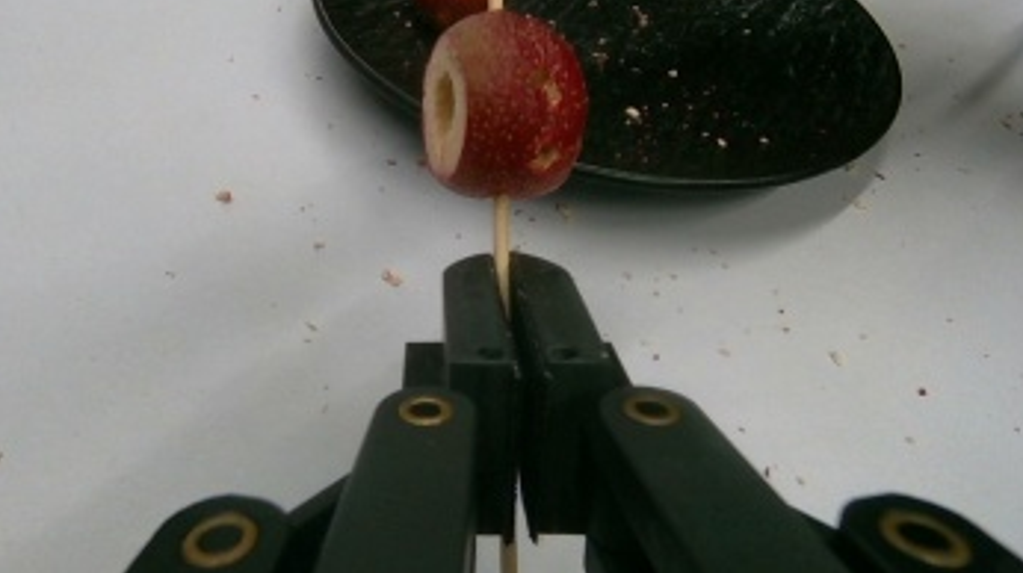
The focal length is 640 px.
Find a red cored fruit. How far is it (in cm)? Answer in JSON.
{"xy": [504, 101], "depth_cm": 8.0}
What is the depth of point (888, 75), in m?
0.22
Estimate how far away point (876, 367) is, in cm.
16.4
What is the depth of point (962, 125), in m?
0.24
